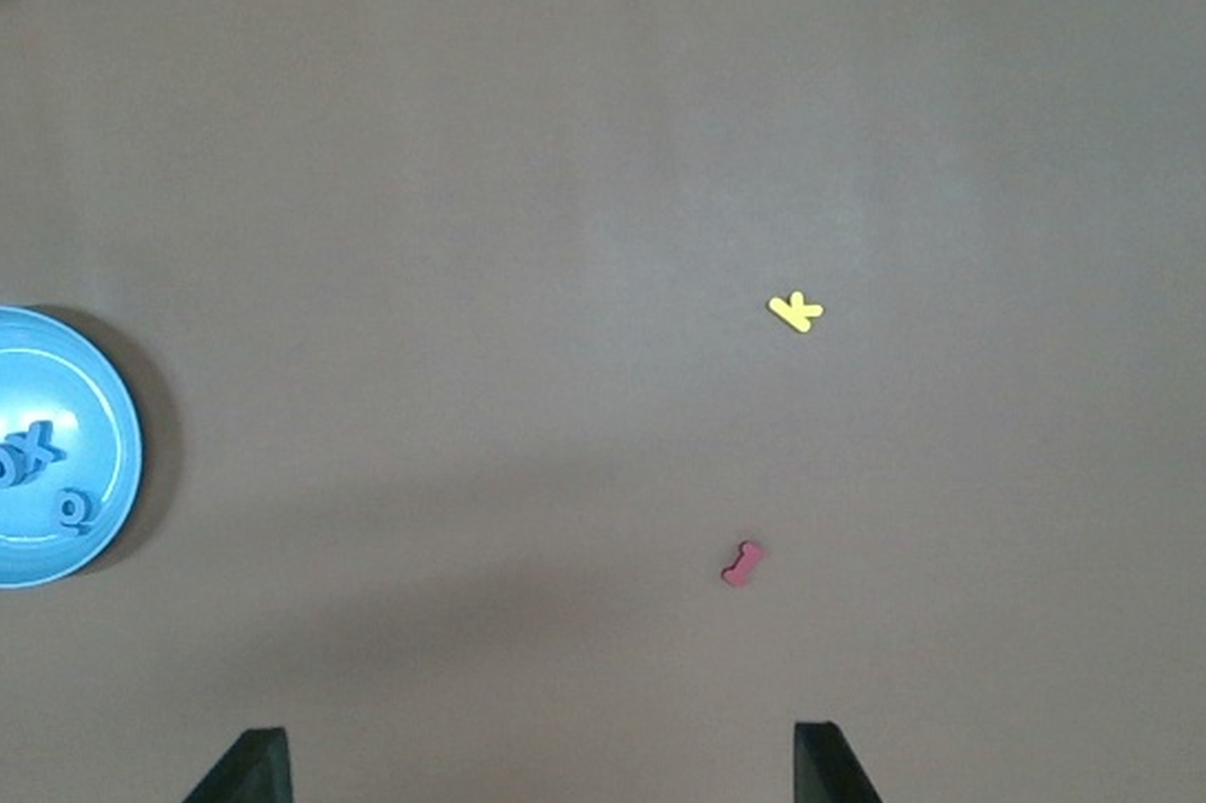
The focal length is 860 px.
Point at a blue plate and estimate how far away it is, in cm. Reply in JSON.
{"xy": [12, 421], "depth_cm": 61.0}
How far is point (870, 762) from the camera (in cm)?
62.8
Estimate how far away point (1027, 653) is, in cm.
62.1
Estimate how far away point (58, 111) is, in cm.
59.5
